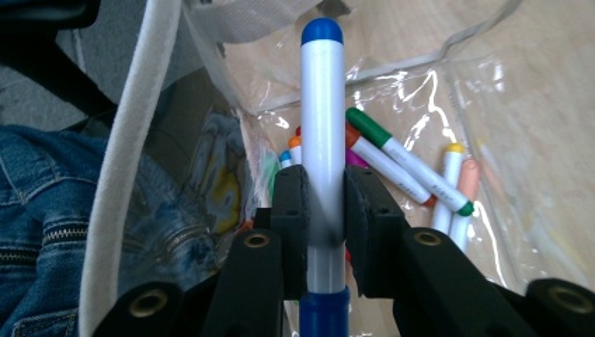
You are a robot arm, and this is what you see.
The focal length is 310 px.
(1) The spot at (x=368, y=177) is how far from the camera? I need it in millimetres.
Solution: 96 millimetres
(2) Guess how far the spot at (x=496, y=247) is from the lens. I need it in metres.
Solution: 0.27 metres
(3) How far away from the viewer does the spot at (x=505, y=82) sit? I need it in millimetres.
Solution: 287 millimetres
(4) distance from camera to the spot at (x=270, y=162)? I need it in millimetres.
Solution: 285 millimetres
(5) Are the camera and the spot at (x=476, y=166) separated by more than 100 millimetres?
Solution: yes
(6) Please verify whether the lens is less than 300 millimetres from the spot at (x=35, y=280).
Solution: yes
